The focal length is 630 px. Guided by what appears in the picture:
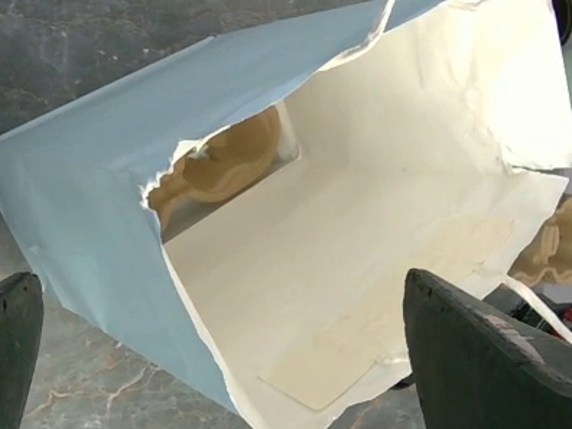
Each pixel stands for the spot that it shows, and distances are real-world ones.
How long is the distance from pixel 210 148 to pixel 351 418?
1.106 ft

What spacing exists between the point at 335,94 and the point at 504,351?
347 millimetres

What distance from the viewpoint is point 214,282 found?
36.6 cm

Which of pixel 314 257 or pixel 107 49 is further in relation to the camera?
pixel 107 49

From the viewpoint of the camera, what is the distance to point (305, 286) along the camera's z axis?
13.36 inches

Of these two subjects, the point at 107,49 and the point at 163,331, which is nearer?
the point at 163,331

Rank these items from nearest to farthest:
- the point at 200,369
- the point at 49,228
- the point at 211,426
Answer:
the point at 200,369 < the point at 49,228 < the point at 211,426

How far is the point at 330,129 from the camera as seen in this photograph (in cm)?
45.2

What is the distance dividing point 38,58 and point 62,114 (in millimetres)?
54

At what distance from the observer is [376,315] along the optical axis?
11.86 inches

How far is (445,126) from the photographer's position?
0.369 metres

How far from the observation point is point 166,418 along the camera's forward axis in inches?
19.75

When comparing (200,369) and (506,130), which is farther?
(506,130)

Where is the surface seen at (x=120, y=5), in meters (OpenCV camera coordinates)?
(-0.120, -0.152, 0.440)

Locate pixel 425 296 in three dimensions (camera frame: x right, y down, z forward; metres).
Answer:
(0.029, 0.017, 0.133)

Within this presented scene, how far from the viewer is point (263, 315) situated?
0.324m

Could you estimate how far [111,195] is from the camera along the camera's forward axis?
0.727 feet

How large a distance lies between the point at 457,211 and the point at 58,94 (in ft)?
0.889

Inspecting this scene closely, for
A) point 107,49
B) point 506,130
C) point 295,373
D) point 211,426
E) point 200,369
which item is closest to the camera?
point 200,369

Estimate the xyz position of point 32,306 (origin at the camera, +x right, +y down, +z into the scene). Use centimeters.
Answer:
(-5.7, 2.1, 13.6)

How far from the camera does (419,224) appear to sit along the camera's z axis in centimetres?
35.7

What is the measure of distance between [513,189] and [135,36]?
0.921 feet

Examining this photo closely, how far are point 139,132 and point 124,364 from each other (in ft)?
0.924
